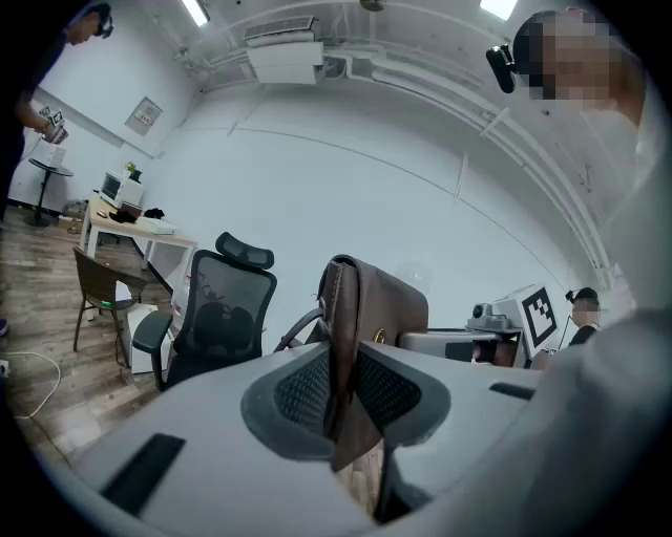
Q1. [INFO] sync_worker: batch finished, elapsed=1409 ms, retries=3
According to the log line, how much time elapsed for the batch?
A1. The batch took 1409 ms.

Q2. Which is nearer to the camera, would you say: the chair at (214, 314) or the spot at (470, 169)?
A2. The chair at (214, 314)

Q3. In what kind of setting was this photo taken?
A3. It was taken indoors, in an office or workshop-like room with white walls and a wood-look floor.

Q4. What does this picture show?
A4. A wide fisheye view of a white-walled room with a brown leather-like bag in the middle, office furniture around it, and people wearing head-mounted devices.

